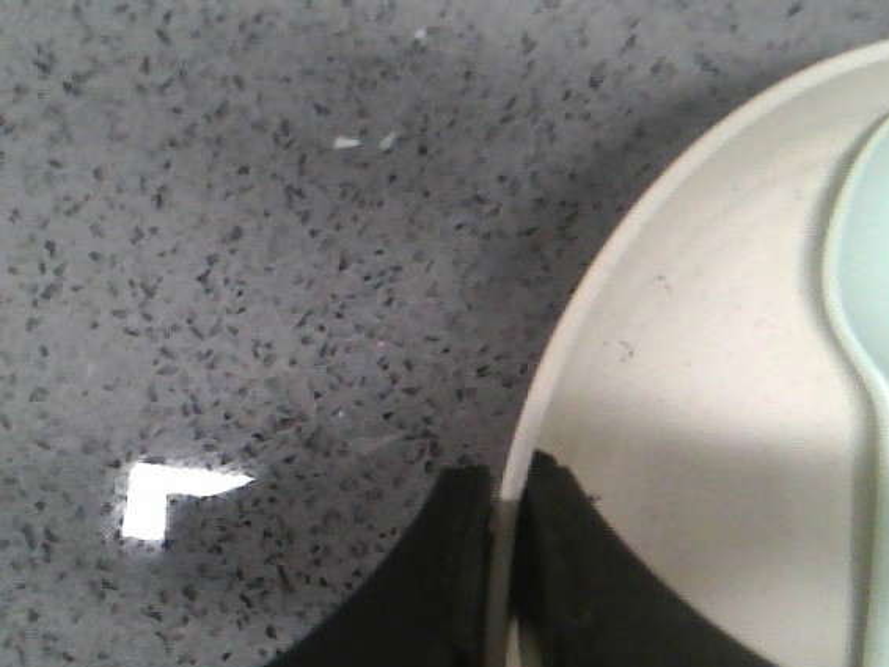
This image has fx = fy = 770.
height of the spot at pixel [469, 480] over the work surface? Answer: ~4.4 cm
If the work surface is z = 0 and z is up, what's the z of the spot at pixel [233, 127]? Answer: ~0.0 cm
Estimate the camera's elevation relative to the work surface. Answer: ~15.7 cm
